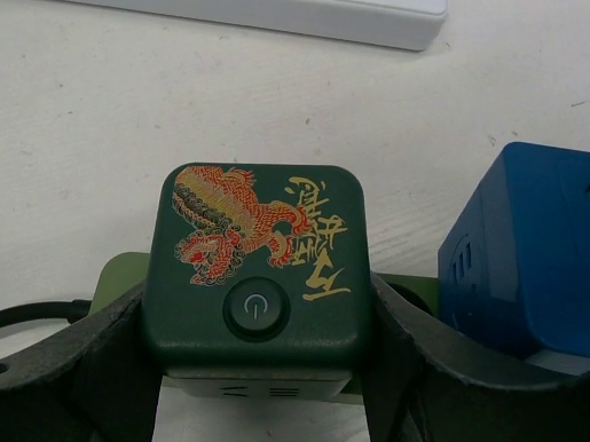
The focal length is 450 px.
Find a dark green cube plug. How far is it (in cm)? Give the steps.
Location: (258, 298)
Edges: (147, 278), (371, 283)
Size in the image = √((371 − 147)² + (283 − 278)²) = 224 px
Actual size ≈ 5.5 cm
Distance = focal length × actual size / size in the image = 450 × 5.5 / 224 = 11.0 cm
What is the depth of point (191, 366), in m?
0.10
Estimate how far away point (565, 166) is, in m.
0.12
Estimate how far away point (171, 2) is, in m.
0.24
